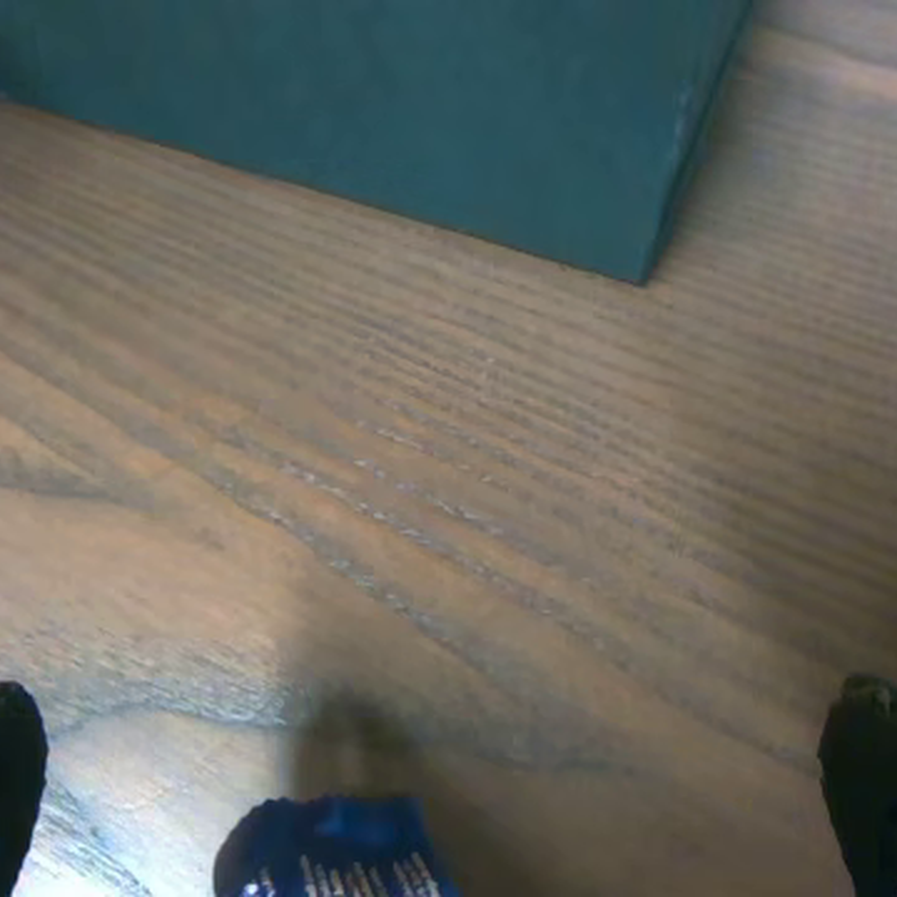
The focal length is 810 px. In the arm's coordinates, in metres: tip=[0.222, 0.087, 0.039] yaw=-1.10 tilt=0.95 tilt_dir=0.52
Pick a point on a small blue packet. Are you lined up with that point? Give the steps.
Small blue packet: pixel (330, 845)
Going straight down, the gripper lands at: (446, 793)
Error right in the picture ≈ -0.016 m
Error up in the picture ≈ -0.010 m
Picture right, in the arm's axes = (cos(yaw), sin(yaw)) = (cos(-1.10), sin(-1.10)) = (0.454, -0.891)
Picture up, in the arm's axes = (-sin(yaw), cos(yaw)) = (0.891, 0.454)
Move = error right × picture right + error up × picture up = -0.016 × (0.454, -0.891) + (-0.010) × (0.891, 0.454) = (-0.016, 0.010) m
Goal = tip + move = (0.222, 0.087) + (-0.016, 0.010) = (0.206, 0.097) m
Distance to move = √((-0.016)² + 0.010²) = 0.019 m
Lined up (within 0.02 m)? 0.019 < 0.02, so yes
